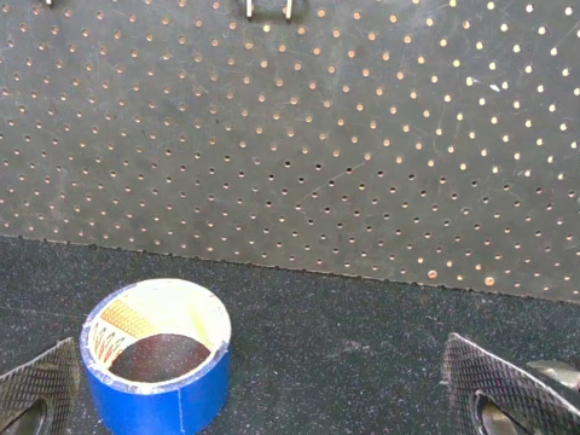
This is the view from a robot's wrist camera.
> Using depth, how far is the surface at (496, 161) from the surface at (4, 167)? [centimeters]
43.0 centimeters or so.
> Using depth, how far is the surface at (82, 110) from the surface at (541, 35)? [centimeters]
35.5 centimeters or so.
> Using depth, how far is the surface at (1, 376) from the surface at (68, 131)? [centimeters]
31.6 centimeters or so.
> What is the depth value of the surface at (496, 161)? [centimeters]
I'd say 32.6 centimeters.
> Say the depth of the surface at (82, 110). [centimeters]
The camera is 32.5 centimeters from the surface at (82, 110).
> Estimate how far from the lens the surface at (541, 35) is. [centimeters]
The camera is 28.8 centimeters from the surface at (541, 35).
